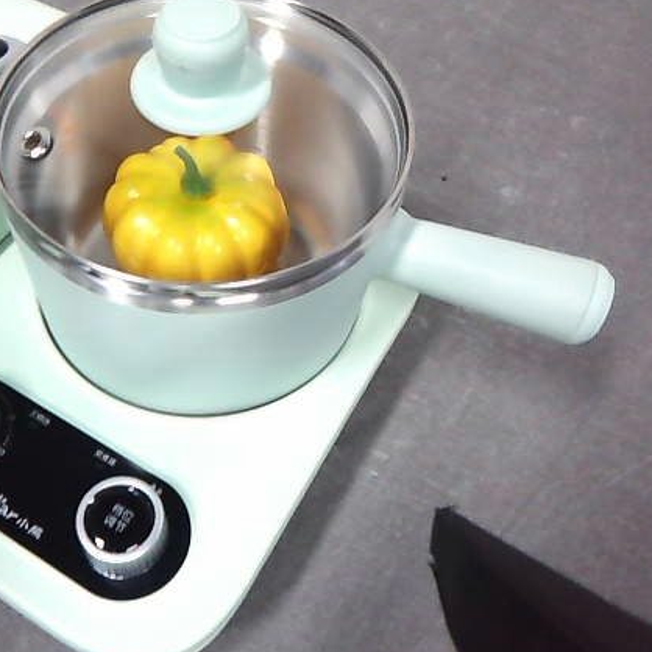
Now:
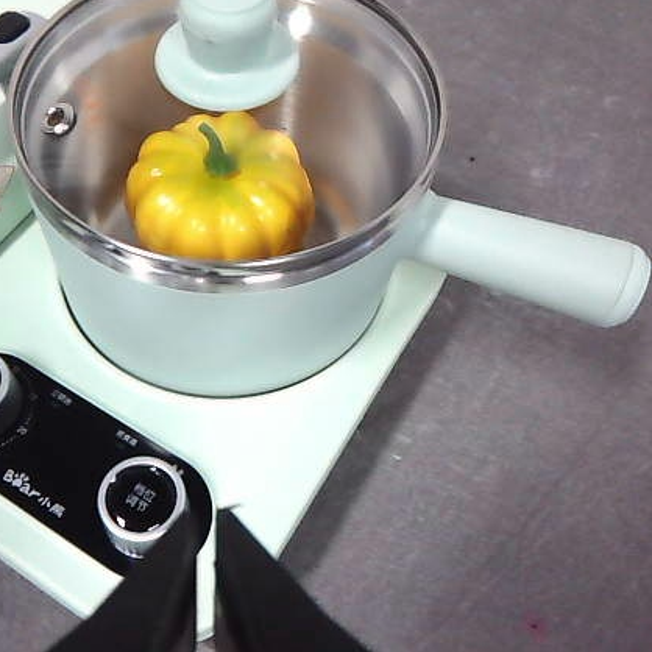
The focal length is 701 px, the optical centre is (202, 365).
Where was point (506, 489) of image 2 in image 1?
[481, 503]
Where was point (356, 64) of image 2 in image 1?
[328, 89]
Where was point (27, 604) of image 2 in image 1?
[6, 626]
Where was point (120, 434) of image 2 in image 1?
[99, 454]
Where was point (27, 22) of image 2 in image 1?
[5, 46]
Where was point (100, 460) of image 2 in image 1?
[77, 481]
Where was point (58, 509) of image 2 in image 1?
[36, 531]
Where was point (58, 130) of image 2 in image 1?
[35, 153]
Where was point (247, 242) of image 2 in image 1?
[223, 263]
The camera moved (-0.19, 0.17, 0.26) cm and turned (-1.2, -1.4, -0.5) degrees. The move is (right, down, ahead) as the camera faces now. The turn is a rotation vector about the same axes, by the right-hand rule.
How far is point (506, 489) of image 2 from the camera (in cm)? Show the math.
In image 1: (481, 503)
Lens distortion: small
Without the rotation = (481, 503) rotated by (1.2, 1.4, 0.5) degrees = (499, 492)
Parallax in x = 499 - 506 = -7 px, too small to triangulate
Estimated depth: about 33.5 cm
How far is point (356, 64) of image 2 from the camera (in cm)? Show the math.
In image 1: (328, 89)
Lens distortion: small
Without the rotation = (328, 89) rotated by (1.2, 1.4, 0.5) degrees = (349, 72)
Parallax in y = 72 - 64 = 8 px, too small to triangulate
Estimated depth: about 27.7 cm
